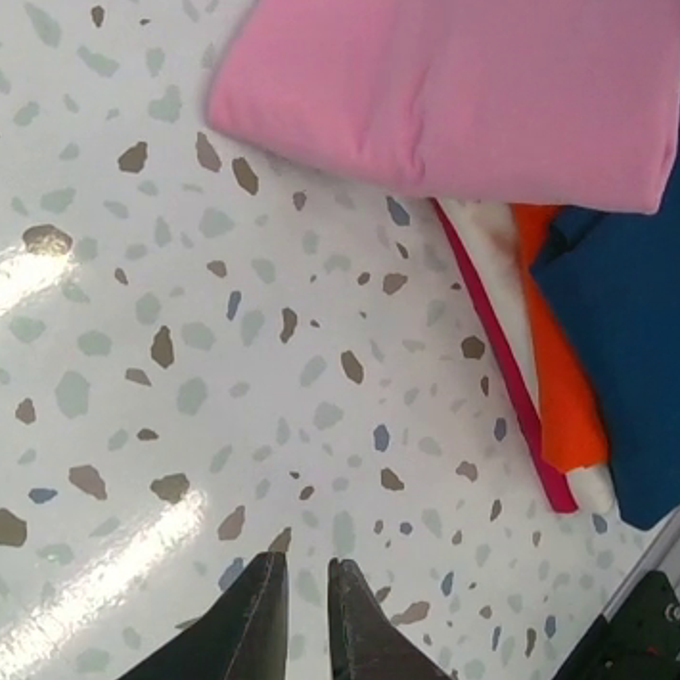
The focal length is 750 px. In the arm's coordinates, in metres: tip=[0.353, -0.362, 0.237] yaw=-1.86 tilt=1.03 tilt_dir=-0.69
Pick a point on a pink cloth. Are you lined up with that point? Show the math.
Pink cloth: pixel (520, 90)
Going straight down, the gripper lands at: (50, 522)
Error right in the image ≈ 0.168 m
Error up in the image ≈ 0.194 m
Image right, in the arm's axes = (cos(yaw), sin(yaw)) = (cos(-1.86), sin(-1.86)) = (-0.285, -0.958)
Image up, in the arm's axes = (-sin(yaw), cos(yaw)) = (0.958, -0.285)
Move = error right × image right + error up × image up = 0.168 × (-0.285, -0.958) + 0.194 × (0.958, -0.285) = (0.138, -0.216) m
New position = tip + move = (0.353, -0.362) + (0.138, -0.216) = (0.491, -0.578) m
Length of the move = √(0.138² + (-0.216)²) = 0.256 m
Lined up (within 0.02 m)? 0.256 ≥ 0.02, so no
